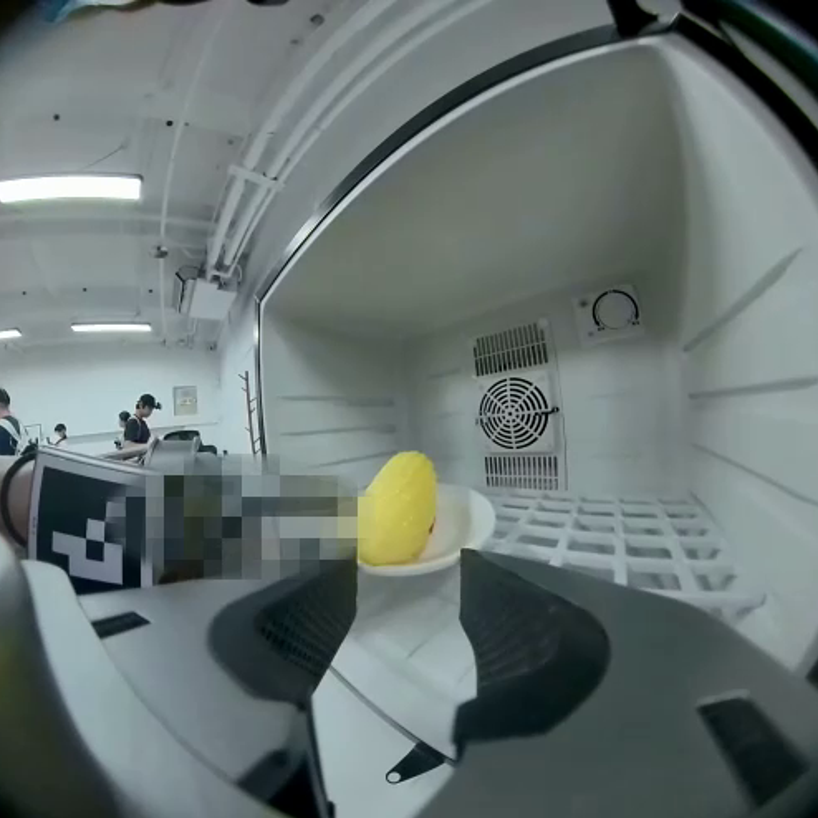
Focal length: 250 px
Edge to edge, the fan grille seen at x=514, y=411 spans 0.076 m.
